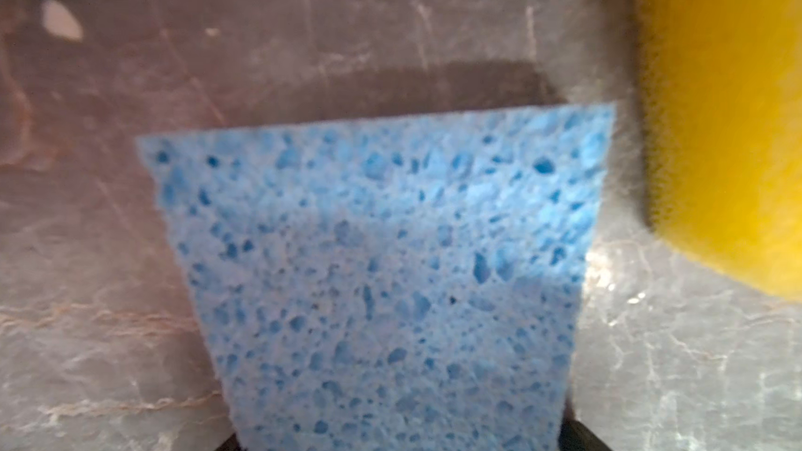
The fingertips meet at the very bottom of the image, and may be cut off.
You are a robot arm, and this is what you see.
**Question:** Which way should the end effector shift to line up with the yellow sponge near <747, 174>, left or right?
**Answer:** right

